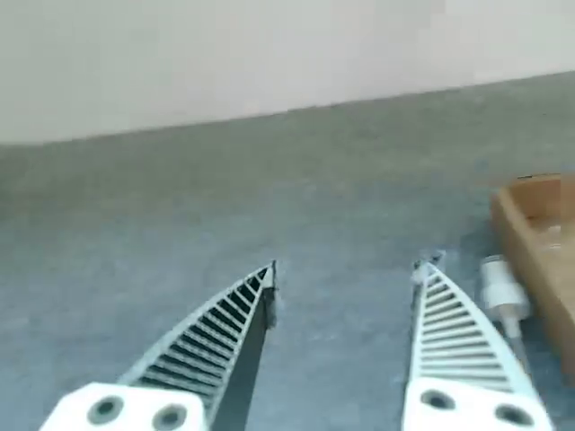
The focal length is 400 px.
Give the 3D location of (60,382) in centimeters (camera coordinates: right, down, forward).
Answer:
(-16.1, 11.8, 28.8)

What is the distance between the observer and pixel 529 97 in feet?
1.343

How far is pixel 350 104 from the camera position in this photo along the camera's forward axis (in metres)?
0.456

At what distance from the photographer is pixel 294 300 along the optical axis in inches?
11.77

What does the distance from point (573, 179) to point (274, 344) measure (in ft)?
0.781

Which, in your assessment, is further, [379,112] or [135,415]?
[379,112]

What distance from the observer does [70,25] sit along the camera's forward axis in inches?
16.20

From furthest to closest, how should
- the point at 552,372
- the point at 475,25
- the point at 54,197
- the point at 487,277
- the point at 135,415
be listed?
1. the point at 54,197
2. the point at 475,25
3. the point at 487,277
4. the point at 552,372
5. the point at 135,415

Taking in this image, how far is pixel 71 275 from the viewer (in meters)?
0.355

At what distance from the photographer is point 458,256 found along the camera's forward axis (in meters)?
0.300

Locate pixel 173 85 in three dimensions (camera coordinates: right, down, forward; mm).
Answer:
(-127, -145, 455)

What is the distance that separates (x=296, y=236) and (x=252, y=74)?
0.205 meters

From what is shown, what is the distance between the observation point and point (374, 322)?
0.276 meters

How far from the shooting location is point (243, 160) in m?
0.422

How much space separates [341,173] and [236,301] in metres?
0.284

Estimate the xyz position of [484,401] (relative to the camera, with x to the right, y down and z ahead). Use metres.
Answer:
(0.035, 0.033, 0.073)

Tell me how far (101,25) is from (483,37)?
38.6 cm

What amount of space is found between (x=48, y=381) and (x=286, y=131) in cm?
30.9

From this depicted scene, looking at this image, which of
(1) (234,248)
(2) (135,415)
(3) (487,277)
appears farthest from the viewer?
(1) (234,248)

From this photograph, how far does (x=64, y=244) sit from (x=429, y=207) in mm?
331

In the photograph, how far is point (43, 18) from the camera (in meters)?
0.407

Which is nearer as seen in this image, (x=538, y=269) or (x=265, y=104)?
(x=538, y=269)
